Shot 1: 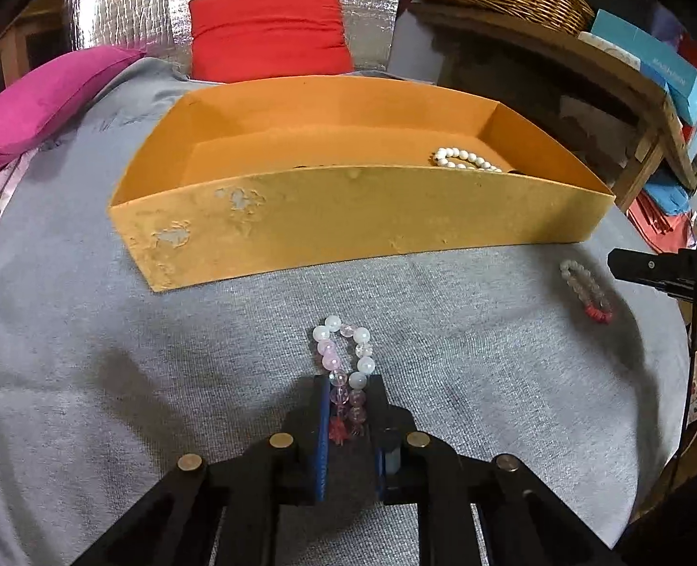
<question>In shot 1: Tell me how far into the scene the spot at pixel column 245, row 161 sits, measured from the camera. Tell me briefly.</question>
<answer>226 millimetres, roughly.</answer>
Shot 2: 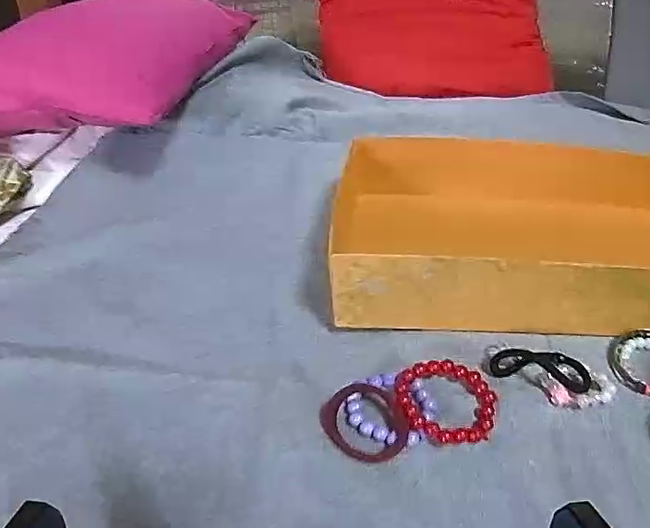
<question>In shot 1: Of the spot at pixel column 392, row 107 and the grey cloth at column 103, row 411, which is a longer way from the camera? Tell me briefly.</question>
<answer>The more distant is the spot at pixel column 392, row 107.</answer>
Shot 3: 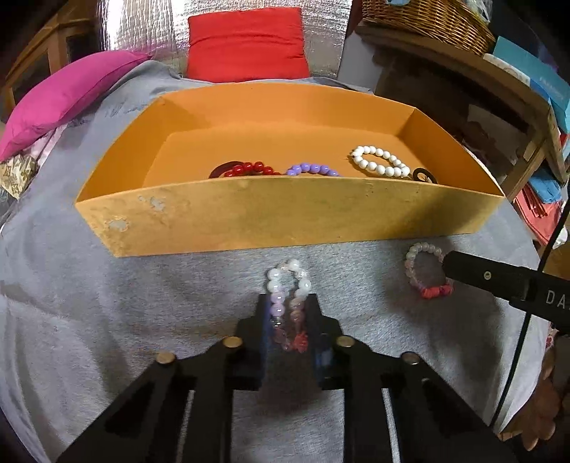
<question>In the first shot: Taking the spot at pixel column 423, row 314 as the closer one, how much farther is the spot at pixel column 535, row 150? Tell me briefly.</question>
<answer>Looks like 113 millimetres.</answer>
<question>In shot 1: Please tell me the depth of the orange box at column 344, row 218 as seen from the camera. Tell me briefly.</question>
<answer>139 millimetres from the camera.</answer>
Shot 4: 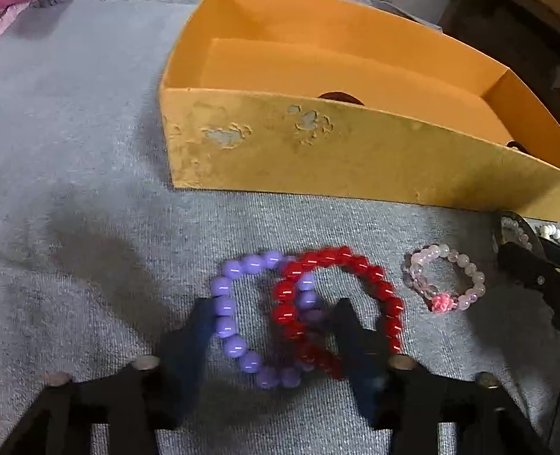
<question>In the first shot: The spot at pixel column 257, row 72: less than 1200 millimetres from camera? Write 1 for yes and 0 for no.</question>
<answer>1</answer>
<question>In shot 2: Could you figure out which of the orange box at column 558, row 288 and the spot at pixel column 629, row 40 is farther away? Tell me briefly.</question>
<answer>The spot at pixel column 629, row 40 is further.</answer>
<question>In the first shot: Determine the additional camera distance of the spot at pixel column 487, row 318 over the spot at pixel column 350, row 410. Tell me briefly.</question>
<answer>34 millimetres, approximately.</answer>
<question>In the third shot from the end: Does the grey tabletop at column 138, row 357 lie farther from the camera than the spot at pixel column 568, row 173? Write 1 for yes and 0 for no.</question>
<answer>0</answer>
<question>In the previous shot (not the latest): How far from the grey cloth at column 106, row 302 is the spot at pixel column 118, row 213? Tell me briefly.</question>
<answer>Approximately 73 millimetres.</answer>
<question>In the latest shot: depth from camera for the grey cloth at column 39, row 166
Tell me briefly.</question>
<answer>Depth: 148 millimetres.</answer>
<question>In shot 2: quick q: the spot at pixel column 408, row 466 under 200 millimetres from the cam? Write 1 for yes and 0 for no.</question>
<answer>0</answer>
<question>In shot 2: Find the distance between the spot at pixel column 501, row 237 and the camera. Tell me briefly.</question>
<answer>The spot at pixel column 501, row 237 sits about 481 millimetres away.</answer>
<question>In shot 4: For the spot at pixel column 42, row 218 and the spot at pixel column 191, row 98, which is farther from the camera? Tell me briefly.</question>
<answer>Farther: the spot at pixel column 42, row 218</answer>
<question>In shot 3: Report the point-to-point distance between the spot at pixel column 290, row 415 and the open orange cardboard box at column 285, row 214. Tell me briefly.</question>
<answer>My estimate is 113 millimetres.</answer>
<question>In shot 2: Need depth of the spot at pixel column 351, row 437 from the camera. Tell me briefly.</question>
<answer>326 millimetres or so.</answer>
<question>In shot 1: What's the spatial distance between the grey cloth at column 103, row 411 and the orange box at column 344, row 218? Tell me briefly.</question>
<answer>approx 157 millimetres</answer>
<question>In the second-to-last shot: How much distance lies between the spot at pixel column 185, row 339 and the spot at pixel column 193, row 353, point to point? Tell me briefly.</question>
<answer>It comes to 10 millimetres.</answer>
